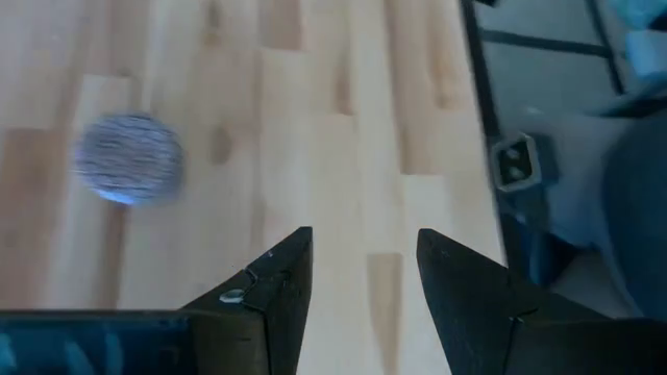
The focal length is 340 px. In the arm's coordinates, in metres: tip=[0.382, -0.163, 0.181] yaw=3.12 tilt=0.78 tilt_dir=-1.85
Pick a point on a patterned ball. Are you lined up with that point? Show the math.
Patterned ball: at (128, 156)
Spot straight below the gripper: (296, 297)
Offset right in the picture ≈ -0.122 m
Offset up in the picture ≈ 0.081 m
Picture right, in the arm's axes = (cos(yaw), sin(yaw)) = (cos(3.12), sin(3.12)) = (-1.000, 0.022)
Picture up, in the arm's axes = (-sin(yaw), cos(yaw)) = (-0.022, -1.000)
Move = offset right × picture right + offset up × picture up = -0.122 × (-1.000, 0.022) + 0.081 × (-0.022, -1.000) = (0.120, -0.084) m
Target = tip + move = (0.382, -0.163) + (0.120, -0.084) = (0.502, -0.247) m
Length of the move = √(0.120² + (-0.084)²) = 0.146 m
Lined up (within 0.02 m)? 0.146 ≥ 0.02, so no
